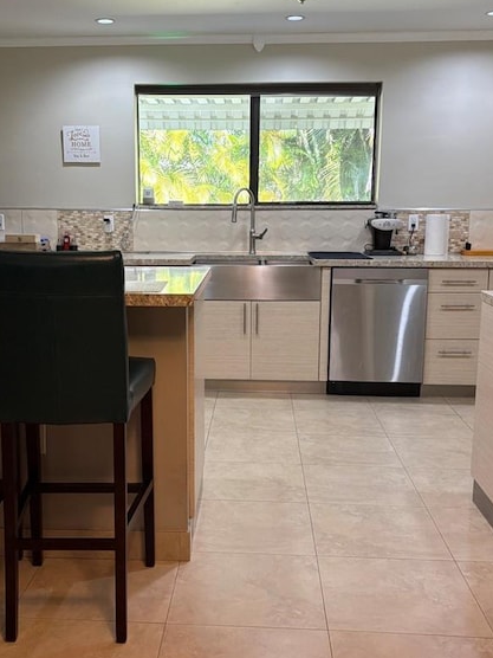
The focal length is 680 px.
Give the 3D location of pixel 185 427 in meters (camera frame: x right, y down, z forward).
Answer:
(-0.22, 0.35, 2.39)

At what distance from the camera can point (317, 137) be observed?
5037 mm

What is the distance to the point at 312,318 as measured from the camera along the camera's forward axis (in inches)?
179

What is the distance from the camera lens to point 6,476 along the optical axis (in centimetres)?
193

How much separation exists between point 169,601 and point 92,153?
3.60 metres

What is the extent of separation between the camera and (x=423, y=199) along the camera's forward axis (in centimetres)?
501

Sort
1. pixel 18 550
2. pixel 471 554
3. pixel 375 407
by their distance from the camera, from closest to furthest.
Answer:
pixel 18 550 < pixel 471 554 < pixel 375 407

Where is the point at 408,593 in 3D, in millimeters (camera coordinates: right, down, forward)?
(536, 878, 2288)

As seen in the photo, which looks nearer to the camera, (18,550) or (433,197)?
(18,550)

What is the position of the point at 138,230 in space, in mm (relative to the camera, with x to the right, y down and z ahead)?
(-797, -728, 4997)

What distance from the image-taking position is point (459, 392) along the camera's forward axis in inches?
186

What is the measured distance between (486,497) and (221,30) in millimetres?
3498

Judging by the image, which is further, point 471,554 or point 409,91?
point 409,91

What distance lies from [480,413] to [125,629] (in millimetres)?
1733

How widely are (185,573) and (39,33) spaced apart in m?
3.90

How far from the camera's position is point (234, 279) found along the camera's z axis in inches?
178

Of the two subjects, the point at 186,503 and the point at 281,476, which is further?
the point at 281,476

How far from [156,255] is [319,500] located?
7.90ft

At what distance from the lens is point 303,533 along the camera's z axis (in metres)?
2.69

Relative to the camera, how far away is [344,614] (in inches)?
84.8

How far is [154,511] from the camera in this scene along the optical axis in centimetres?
240

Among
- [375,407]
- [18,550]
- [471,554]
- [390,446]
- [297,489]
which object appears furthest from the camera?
[375,407]

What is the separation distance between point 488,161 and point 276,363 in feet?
6.91
